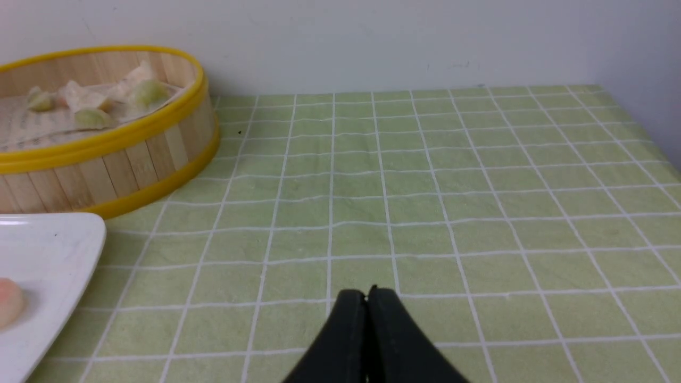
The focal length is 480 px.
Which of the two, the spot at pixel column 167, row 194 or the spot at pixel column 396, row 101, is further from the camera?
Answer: I'd go with the spot at pixel column 396, row 101.
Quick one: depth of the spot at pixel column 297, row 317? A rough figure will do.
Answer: It's 31 centimeters away.
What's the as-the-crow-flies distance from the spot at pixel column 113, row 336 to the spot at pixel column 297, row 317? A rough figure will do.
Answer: Roughly 12 centimeters in a straight line.
